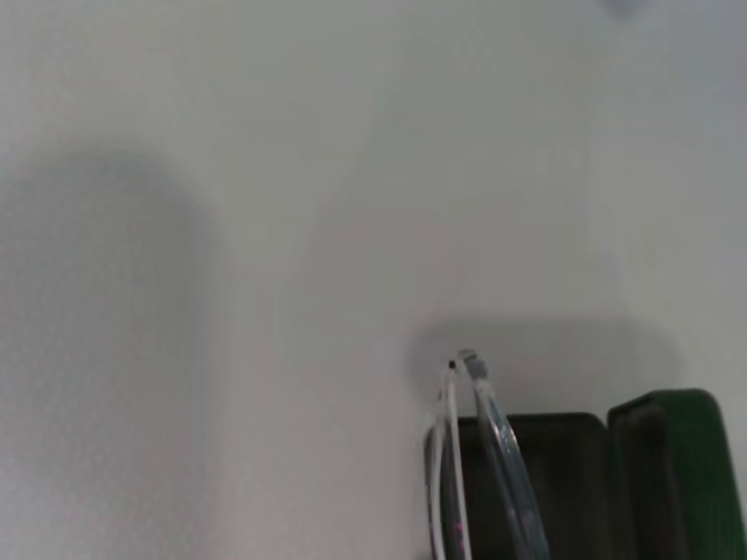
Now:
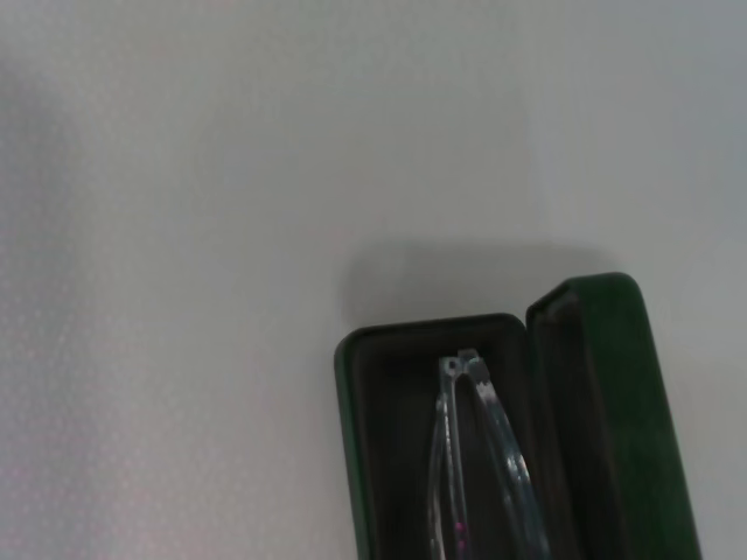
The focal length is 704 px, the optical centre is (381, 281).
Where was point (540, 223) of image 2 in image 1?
[625, 325]
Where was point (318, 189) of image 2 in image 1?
[418, 283]
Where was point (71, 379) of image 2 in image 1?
[196, 444]
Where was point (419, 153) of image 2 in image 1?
[512, 254]
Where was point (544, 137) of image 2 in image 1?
[630, 243]
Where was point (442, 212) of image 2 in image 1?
[532, 310]
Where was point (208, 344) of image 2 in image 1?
[314, 420]
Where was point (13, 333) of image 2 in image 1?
[151, 399]
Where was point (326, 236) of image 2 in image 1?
[424, 326]
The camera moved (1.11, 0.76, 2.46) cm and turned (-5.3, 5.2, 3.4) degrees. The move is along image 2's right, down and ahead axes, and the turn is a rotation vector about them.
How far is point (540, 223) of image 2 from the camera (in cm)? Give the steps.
In image 1: (625, 325)
Lens distortion: small
Without the rotation = (625, 325) rotated by (5.3, -5.2, -3.4) degrees = (556, 247)
Disparity in y = 247 − 223 = 24 px
Pixels from centre = 247 − 281 = -34 px
Depth = (focal length × move down − pixels from centre × move ahead) ÷ disparity = (704 × 0.76 − (-34) × 2.46) ÷ 24 = (535.04 − (-83.64)) ÷ 24 = 618.68 ÷ 24 = 25.8 cm
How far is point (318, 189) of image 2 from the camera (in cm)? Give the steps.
In image 1: (418, 283)
Lens distortion: small
Without the rotation = (418, 283) rotated by (5.3, -5.2, -3.4) degrees = (352, 217)
Disparity in x = 352 − 318 = 34 px
Pixels from centre = 352 − 381 = -29 px
Depth = (focal length × move right − pixels from centre × move ahead) ÷ disparity = (704 × 1.11 − (-29) × 2.46) ÷ 34 = (781.44 − (-71.34)) ÷ 34 = 852.78 ÷ 34 = 25.1 cm
